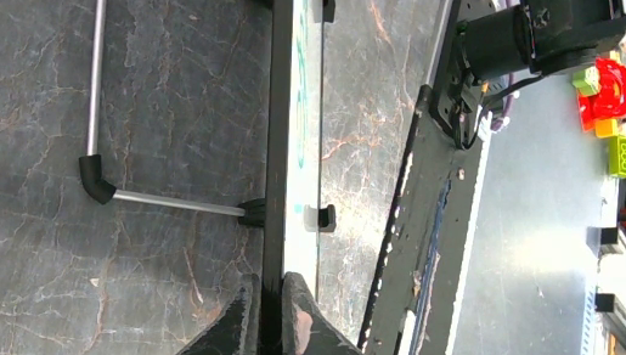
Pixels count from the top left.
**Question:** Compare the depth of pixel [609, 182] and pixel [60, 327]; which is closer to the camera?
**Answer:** Pixel [60, 327].

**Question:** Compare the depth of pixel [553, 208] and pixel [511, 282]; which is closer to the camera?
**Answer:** Pixel [511, 282].

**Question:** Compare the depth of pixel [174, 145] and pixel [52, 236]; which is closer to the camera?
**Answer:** Pixel [52, 236].

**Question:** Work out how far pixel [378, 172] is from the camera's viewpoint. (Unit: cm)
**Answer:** 44.5 cm.

